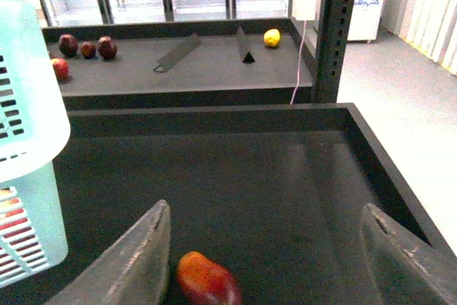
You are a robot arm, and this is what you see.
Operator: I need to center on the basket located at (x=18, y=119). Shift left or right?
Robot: For the basket located at (x=18, y=119), it's left.
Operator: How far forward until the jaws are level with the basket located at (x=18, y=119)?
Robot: Around 0.302 m forward.
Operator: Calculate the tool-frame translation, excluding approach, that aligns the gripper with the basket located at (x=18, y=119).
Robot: It's 0.289 m left and 0.119 m down.
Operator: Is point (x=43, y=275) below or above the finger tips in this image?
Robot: In the image, point (x=43, y=275) is below the finger tips.
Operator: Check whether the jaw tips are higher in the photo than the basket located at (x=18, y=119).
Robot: No.
